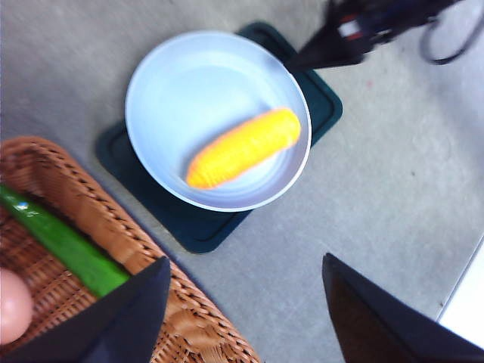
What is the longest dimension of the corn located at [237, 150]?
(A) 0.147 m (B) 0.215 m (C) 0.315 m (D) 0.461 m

A

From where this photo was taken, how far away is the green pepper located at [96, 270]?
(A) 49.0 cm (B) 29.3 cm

B

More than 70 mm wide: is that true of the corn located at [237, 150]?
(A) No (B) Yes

A

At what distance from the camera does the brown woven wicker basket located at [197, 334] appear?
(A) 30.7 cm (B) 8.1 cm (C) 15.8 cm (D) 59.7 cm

A

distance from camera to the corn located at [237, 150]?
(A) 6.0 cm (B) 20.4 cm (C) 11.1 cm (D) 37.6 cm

D

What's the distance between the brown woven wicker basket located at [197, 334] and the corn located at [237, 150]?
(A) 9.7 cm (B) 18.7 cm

B

